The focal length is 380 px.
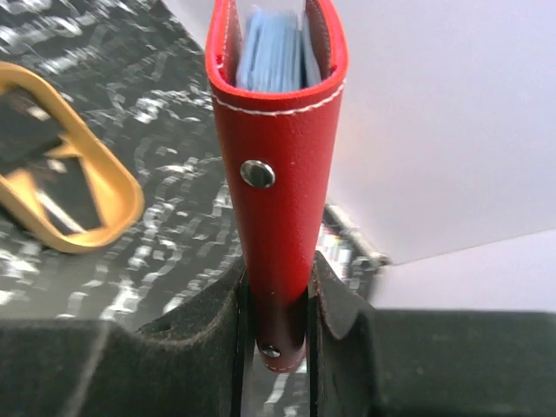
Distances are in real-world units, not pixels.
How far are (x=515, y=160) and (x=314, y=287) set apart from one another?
2.063ft

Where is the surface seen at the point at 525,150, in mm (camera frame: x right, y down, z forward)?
(397, -93, 578)

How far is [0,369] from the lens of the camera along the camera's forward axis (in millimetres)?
32

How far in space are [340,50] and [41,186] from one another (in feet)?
1.34

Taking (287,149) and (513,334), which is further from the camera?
(287,149)

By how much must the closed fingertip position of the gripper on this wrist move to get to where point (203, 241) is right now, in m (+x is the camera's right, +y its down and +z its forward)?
(-0.102, 0.026, 0.370)

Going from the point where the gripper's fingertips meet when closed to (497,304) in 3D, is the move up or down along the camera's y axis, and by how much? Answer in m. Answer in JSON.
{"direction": "down", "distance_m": 0.141}

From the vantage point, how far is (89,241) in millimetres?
406

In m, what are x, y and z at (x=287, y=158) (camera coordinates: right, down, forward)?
(0.002, -0.009, 0.070)

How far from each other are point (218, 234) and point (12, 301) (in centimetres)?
25.0

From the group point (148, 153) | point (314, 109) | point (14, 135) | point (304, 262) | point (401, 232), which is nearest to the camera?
point (314, 109)

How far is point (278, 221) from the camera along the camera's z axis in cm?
8.2

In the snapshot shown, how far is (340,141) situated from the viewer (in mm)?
693

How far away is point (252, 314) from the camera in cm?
10.0

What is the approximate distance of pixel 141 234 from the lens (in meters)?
0.46

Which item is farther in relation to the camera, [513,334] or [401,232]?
[401,232]

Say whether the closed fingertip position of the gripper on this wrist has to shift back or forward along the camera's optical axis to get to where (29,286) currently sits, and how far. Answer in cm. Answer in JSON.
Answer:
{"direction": "forward", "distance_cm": 21.6}

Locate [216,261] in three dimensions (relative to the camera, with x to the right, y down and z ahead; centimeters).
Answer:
(-8.3, 7.4, 52.4)

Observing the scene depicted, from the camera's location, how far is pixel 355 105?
2.090 ft

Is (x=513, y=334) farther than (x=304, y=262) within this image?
No

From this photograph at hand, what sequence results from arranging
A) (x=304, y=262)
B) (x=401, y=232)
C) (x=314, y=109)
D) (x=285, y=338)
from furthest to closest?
(x=401, y=232)
(x=285, y=338)
(x=304, y=262)
(x=314, y=109)

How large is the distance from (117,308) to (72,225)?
10.0 centimetres

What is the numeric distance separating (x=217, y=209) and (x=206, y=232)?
43 mm

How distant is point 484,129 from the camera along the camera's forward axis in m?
0.58

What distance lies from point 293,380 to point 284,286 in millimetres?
511

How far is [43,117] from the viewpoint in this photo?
39.7cm

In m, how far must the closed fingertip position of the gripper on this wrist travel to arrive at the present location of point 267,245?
0.06
